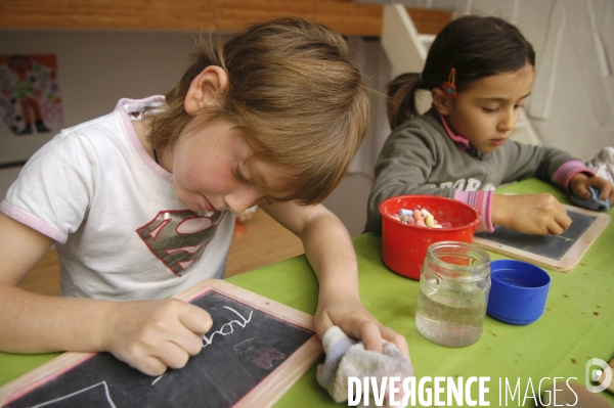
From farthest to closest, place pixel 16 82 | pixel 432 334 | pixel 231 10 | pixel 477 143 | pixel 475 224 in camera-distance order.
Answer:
pixel 16 82 > pixel 231 10 > pixel 477 143 > pixel 475 224 > pixel 432 334

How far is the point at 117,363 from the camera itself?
43 cm

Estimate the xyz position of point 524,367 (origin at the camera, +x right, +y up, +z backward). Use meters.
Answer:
(0.23, -0.17, -0.46)

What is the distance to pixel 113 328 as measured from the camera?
448 millimetres

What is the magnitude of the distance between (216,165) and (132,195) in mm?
218

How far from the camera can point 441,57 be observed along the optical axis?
3.42 feet

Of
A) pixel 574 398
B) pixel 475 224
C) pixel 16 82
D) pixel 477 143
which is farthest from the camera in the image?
pixel 16 82

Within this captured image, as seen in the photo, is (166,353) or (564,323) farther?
(564,323)

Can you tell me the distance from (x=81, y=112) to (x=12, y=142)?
305mm

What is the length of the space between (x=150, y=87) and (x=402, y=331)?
2010mm

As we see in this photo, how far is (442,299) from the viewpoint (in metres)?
0.51

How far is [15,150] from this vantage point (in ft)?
6.26

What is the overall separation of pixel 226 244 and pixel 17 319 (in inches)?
18.0

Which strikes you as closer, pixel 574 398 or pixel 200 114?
pixel 574 398

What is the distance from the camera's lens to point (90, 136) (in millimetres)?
645

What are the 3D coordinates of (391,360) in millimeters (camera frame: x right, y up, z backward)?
(75, -139, -387)

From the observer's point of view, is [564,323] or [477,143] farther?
[477,143]

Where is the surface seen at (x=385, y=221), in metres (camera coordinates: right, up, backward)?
(0.12, -0.03, -0.69)

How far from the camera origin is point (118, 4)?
3.93 ft

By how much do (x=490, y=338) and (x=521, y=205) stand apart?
37 centimetres

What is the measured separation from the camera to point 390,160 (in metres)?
0.94

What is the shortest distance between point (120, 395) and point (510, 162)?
3.83ft

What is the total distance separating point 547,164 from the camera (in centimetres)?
120
